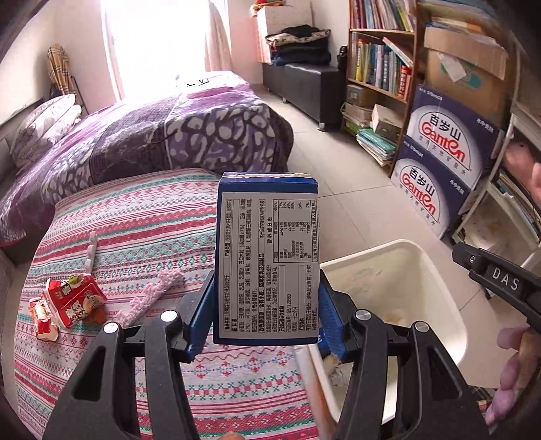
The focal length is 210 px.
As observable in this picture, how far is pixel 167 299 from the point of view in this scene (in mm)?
235

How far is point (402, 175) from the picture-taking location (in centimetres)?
72.1

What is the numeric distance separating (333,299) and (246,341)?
4.9cm

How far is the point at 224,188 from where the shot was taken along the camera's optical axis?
0.111m

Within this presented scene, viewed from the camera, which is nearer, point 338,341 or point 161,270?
point 338,341

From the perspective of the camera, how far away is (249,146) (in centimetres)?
47.4

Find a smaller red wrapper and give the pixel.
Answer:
[42, 316]

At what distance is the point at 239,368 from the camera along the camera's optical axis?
0.180 m

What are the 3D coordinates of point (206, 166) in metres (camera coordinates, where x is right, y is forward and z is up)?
(-0.152, 0.500, 0.146)

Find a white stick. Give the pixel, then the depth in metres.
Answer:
[90, 249], 0.263 metres

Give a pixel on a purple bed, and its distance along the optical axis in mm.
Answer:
(142,135), 439 mm

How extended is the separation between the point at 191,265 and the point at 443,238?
831mm

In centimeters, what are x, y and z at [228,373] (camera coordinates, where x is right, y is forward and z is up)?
(-4.0, 17.5, -15.6)

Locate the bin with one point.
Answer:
(436, 288)

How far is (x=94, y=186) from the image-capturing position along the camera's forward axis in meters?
0.424

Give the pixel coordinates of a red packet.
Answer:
[76, 300]

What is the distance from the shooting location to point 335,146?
1027 mm

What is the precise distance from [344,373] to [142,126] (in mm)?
781

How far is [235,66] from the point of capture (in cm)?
184.2

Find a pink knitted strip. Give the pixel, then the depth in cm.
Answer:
(154, 294), 22.9 cm

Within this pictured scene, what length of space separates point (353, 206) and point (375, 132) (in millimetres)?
386

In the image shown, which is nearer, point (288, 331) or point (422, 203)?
point (288, 331)

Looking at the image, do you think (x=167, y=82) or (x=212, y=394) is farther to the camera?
(x=167, y=82)
